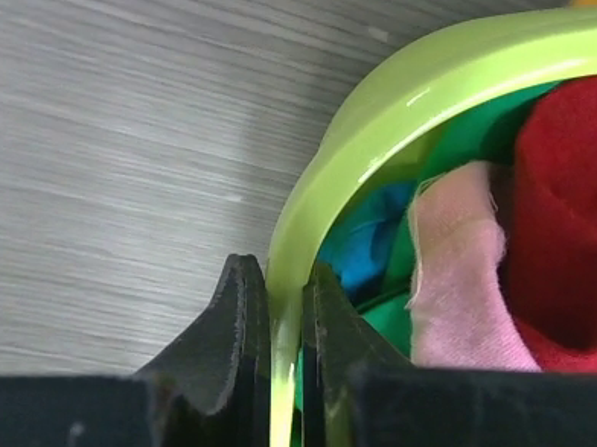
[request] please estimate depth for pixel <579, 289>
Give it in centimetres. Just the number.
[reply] 15.6
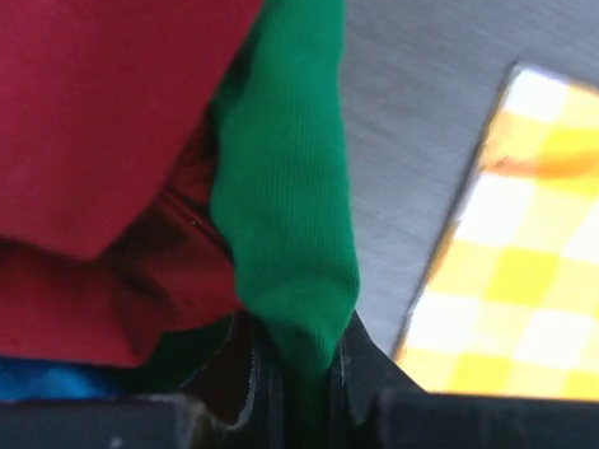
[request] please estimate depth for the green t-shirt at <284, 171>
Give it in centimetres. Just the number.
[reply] 10.7
